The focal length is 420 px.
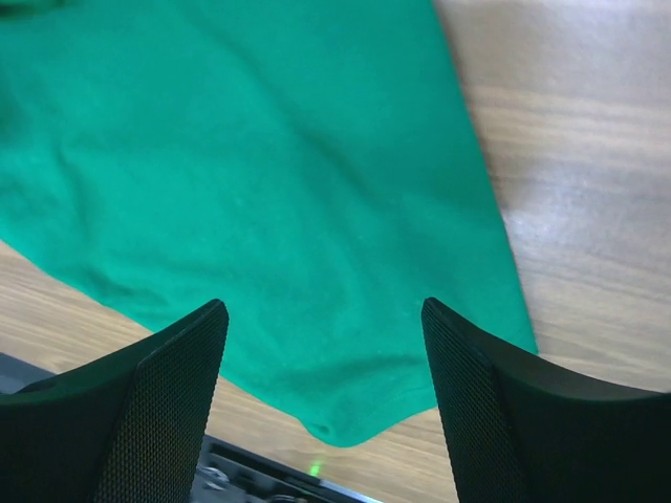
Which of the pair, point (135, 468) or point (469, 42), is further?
point (469, 42)

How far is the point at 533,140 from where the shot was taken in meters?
0.18

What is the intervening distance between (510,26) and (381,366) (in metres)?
0.19

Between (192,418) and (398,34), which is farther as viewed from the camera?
(398,34)

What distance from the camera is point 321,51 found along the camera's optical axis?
0.19 metres

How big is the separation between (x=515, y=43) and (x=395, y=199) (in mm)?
84

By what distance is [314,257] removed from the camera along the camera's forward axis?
0.795 feet

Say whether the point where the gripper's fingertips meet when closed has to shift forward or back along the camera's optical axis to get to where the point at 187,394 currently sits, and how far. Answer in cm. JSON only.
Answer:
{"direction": "back", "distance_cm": 3.8}

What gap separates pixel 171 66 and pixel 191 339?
0.17 metres

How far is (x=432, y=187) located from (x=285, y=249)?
94mm

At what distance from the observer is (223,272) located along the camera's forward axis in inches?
10.71

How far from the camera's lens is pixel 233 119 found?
220 mm

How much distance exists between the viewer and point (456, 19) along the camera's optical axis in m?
0.17

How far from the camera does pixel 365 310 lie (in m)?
0.25

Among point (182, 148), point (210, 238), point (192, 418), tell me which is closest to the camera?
point (192, 418)

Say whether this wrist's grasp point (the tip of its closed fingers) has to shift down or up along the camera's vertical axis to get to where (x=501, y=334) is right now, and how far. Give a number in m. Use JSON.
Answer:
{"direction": "down", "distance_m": 0.024}

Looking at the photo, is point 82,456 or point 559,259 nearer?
point 82,456

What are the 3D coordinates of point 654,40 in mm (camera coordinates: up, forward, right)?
(78, 150, 116)

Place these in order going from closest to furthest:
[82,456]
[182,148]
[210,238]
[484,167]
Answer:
[82,456], [484,167], [182,148], [210,238]

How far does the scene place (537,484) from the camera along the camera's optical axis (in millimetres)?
68

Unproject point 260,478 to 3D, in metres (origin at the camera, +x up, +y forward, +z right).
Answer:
(-0.210, 0.386, -0.072)

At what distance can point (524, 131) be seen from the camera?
17.7 centimetres

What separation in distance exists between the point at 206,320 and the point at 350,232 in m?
0.12

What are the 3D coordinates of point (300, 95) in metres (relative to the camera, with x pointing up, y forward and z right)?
(0.078, 0.202, -0.018)

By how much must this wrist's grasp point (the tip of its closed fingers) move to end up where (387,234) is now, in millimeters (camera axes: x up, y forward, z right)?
(30, 71, 32)

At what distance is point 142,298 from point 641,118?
30.9 centimetres

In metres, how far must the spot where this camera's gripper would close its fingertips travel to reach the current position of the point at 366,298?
0.10
